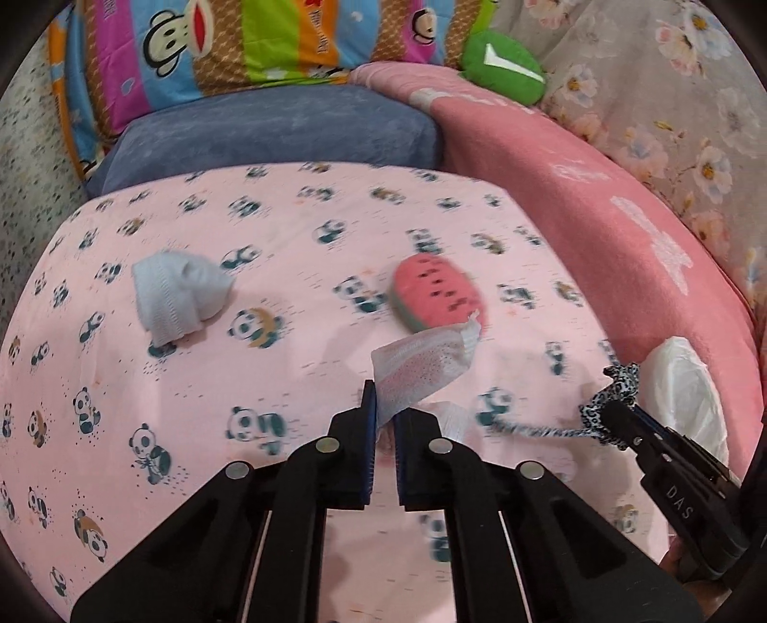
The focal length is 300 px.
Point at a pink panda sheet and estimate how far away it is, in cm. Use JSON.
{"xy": [297, 383], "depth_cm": 16.8}
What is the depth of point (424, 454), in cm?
7.8
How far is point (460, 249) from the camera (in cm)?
27.1
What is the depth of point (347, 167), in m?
0.333
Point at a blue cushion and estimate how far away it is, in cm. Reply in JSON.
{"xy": [273, 134], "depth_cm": 41.8}
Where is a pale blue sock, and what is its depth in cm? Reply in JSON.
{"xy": [175, 297], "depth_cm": 14.1}
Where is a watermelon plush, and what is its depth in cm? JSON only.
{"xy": [436, 292], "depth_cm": 18.5}
